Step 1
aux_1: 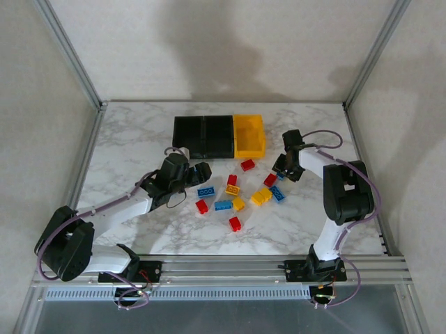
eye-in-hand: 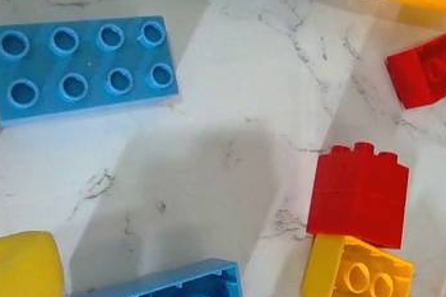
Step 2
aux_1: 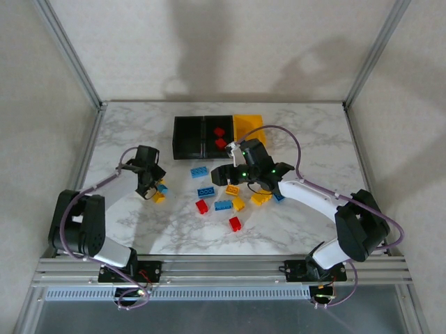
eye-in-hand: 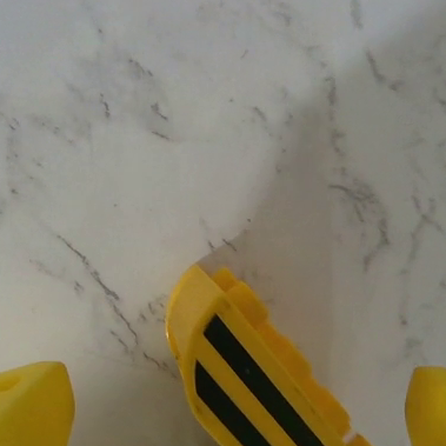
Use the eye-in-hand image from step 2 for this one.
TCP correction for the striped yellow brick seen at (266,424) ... 0.5 cm right, then 0.2 cm down
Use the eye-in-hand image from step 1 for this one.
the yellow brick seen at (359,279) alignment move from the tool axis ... 4.5 cm right, then 10.7 cm down
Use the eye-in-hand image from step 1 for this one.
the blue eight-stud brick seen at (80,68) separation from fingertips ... 10.6 cm
